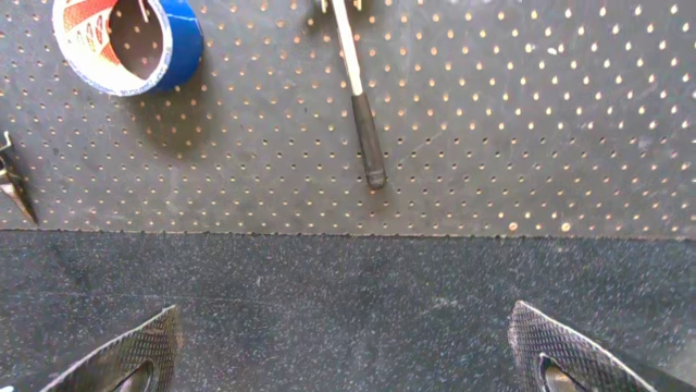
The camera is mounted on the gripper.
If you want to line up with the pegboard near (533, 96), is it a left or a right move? right
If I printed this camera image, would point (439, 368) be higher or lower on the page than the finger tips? lower
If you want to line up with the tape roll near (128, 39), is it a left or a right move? left
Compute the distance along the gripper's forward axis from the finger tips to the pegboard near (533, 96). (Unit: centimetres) 23.2 cm
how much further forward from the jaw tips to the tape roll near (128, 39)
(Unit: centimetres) 25.9 cm
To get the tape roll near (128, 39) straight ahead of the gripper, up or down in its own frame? up
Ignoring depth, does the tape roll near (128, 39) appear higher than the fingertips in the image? yes
